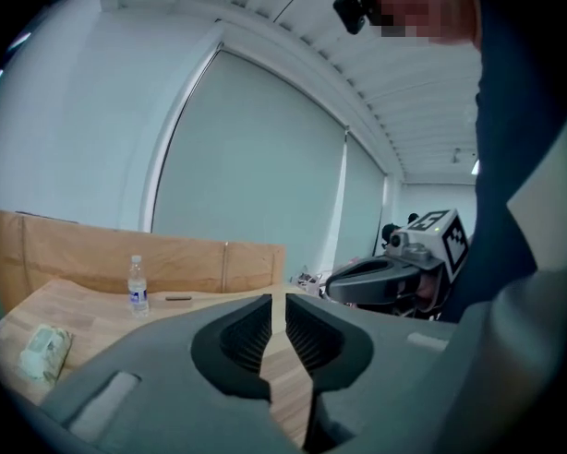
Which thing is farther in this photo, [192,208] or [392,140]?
[392,140]

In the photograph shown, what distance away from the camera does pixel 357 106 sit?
137.9 cm

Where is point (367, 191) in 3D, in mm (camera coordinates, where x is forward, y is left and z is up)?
(2191, -1482, 626)

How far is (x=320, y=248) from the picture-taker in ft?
5.259

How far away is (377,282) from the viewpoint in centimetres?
13.1

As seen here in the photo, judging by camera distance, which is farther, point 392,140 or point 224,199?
point 392,140

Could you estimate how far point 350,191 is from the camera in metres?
1.829

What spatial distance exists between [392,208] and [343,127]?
81.94 inches

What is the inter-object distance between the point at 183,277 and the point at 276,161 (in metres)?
1.045

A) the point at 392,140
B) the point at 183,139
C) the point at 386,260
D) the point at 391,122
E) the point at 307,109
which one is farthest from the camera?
the point at 392,140

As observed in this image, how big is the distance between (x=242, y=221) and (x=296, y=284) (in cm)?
78.5

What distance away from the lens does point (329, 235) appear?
167.0cm

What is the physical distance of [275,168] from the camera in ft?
3.623

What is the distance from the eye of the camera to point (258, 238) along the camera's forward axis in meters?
1.089

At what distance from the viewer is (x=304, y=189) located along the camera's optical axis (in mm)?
1330

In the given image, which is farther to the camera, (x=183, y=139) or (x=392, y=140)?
(x=392, y=140)

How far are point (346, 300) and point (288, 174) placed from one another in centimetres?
118.2

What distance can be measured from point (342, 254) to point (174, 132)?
7.161 feet

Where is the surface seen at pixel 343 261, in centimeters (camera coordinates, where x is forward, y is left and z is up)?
(193.9, -89.7, -51.4)

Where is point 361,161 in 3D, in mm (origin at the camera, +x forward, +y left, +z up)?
(1964, -1263, 1072)

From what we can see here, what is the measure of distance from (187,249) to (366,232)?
2.608m

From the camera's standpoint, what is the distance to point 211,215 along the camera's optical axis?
0.844 metres

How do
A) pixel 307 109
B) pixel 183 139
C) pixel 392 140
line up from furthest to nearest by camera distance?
pixel 392 140 → pixel 307 109 → pixel 183 139
